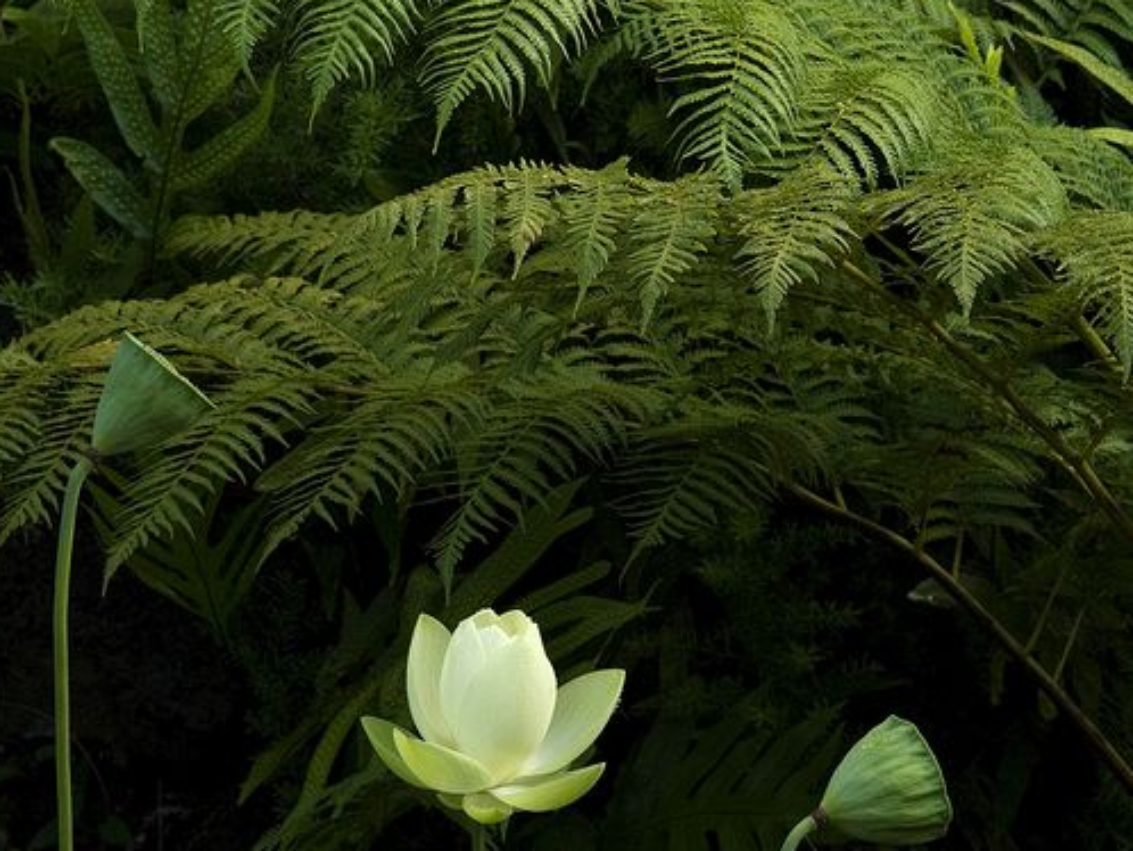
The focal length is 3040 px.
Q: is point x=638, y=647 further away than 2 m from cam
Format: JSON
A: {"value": true}
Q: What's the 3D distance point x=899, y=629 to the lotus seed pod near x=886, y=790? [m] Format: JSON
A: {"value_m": 1.48}
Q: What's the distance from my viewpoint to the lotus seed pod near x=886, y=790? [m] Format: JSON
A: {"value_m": 1.76}
